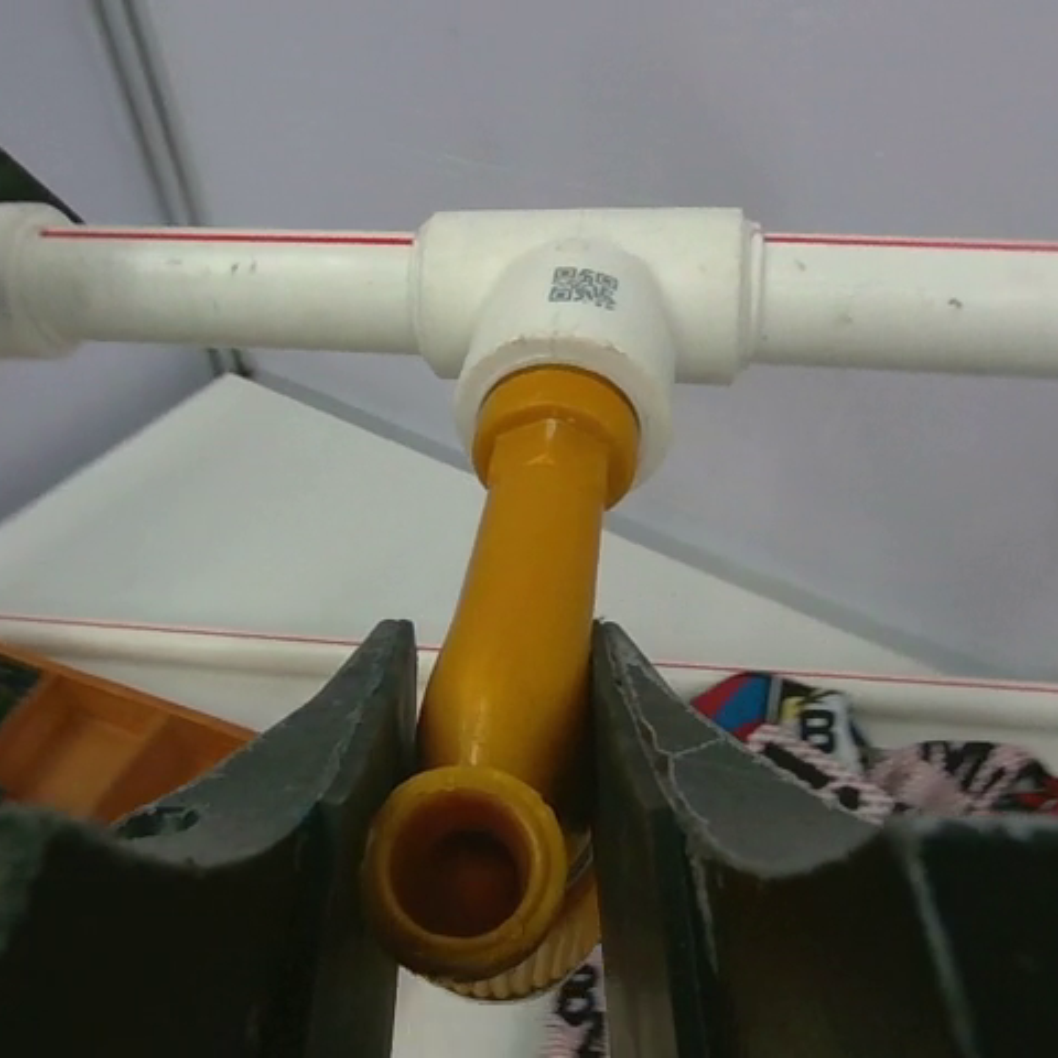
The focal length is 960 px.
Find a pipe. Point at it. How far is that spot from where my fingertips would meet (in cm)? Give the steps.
Where the fingertips would meet: at (498, 640), depth ~ 15.0 cm
Pipe: at (1054, 309), depth ~ 16.8 cm
Forward = object depth - fingertip depth = 16.8 - 15.0 = 1.8 cm
Right of the fingertips ~ 9.8 cm
Down from the fingertips ~ -5.6 cm
Total distance = sqrt(forward**2 + right**2 + down**2) = sqrt(1.8**2 + 9.8**2 + (-5.6)**2) = 11.4 cm
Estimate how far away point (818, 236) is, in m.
0.18
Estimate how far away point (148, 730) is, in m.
0.56
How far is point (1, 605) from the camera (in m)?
0.68
